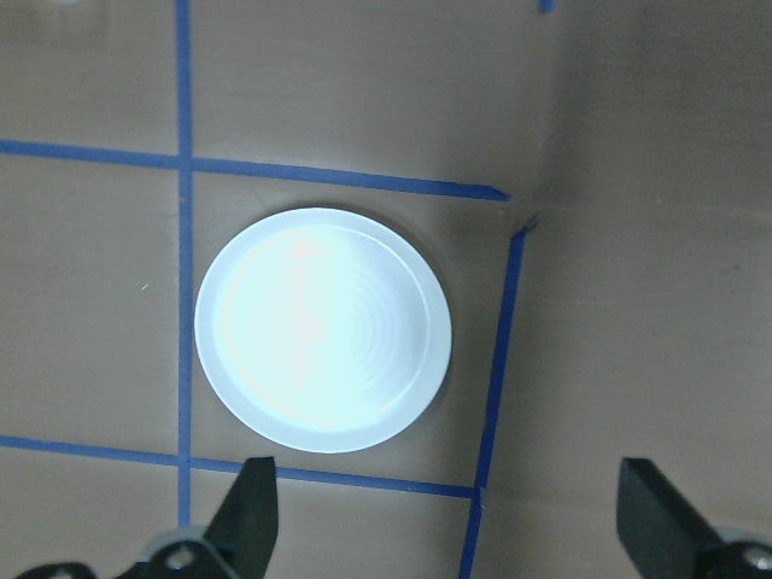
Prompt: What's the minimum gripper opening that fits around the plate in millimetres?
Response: Roughly 185 mm

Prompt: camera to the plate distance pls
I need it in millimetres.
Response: Roughly 411 mm

